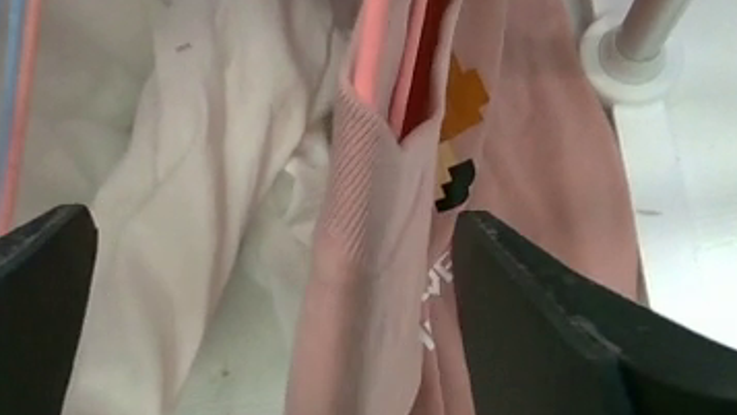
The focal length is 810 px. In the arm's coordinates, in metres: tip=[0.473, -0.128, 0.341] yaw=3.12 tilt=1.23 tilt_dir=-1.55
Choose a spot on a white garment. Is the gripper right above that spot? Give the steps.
White garment: pixel (248, 42)
Going straight down, the gripper lands at: (358, 354)
Gap right in the picture ≈ -0.045 m
Gap up in the picture ≈ 0.139 m
Picture right, in the arm's axes = (cos(yaw), sin(yaw)) = (cos(3.12), sin(3.12)) = (-1.000, 0.022)
Picture up, in the arm's axes = (-sin(yaw), cos(yaw)) = (-0.022, -1.000)
Move = gap right × picture right + gap up × picture up = -0.045 × (-1.000, 0.022) + 0.139 × (-0.022, -1.000) = (0.042, -0.140) m
Goal = tip + move = (0.473, -0.128) + (0.042, -0.140) = (0.515, -0.268) m
Distance to move = √(0.042² + (-0.140)²) = 0.146 m
Lined up (within 0.02 m)? 0.146 ≥ 0.02, so no
